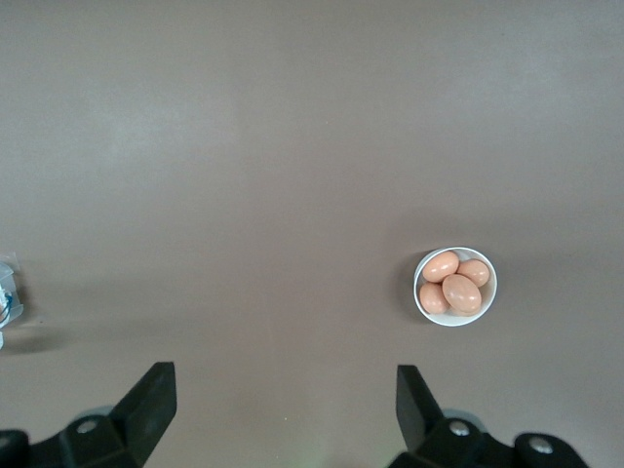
Question: Which way should I jog the tool to line it up with the bowl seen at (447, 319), left or right?
Answer: Right

Question: Estimate how much forward motion is left before the fingertips come level with the bowl. I need it in meters.
Answer: 0.368 m

Question: Along the gripper's forward direction, how far do the fingertips have left to the brown egg seen at (443, 265)? I need it in meters.
Answer: 0.368 m

